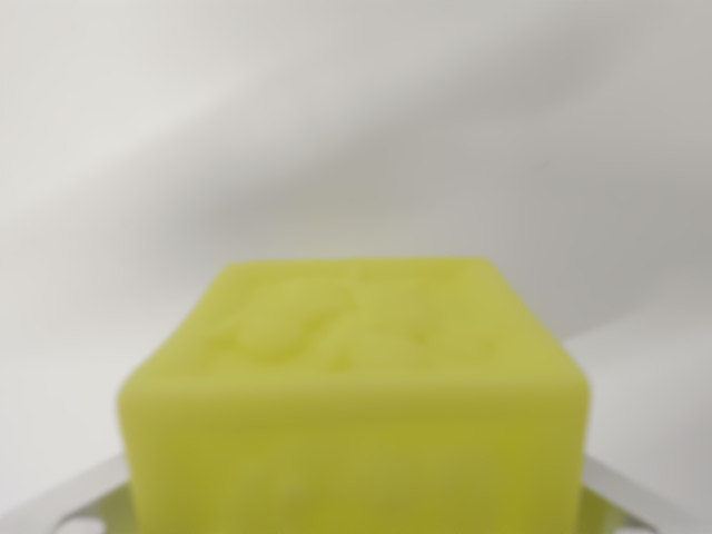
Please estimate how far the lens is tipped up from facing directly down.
16°.

